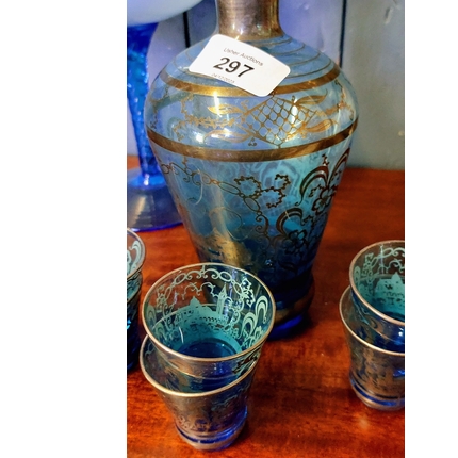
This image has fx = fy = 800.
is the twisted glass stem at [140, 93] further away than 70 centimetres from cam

no

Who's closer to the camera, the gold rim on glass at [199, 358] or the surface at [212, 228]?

the gold rim on glass at [199, 358]

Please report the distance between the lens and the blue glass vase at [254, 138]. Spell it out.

thirty-seven centimetres

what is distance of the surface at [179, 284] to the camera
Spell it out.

forty-one centimetres

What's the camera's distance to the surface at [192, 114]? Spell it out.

thirty-eight centimetres

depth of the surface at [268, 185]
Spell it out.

thirty-eight centimetres

